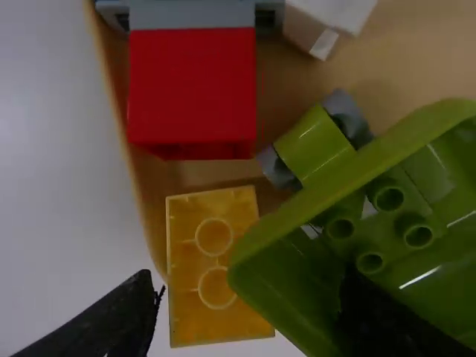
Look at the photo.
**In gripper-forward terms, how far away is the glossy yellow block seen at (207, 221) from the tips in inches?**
0.5 inches

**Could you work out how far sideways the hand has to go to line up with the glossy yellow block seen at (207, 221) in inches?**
Left by 0.5 inches

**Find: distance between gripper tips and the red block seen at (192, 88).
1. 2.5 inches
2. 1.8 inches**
1. 2.5 inches

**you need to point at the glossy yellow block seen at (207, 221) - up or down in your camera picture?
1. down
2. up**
2. up

